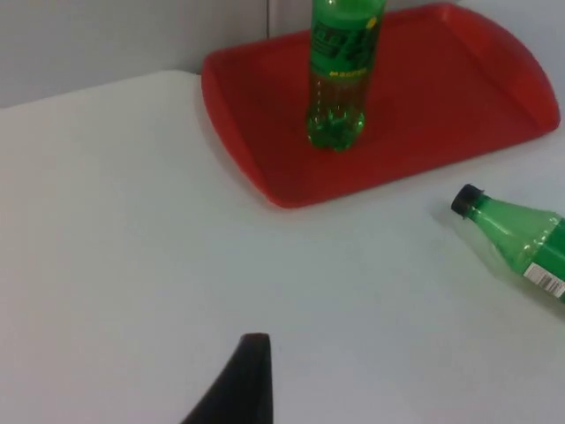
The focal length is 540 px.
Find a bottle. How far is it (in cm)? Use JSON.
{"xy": [346, 26], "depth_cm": 45.6}
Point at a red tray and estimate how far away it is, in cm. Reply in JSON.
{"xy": [460, 92], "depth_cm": 64.4}
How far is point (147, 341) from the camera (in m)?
0.45
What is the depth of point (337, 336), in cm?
45.7
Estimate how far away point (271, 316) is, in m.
0.47
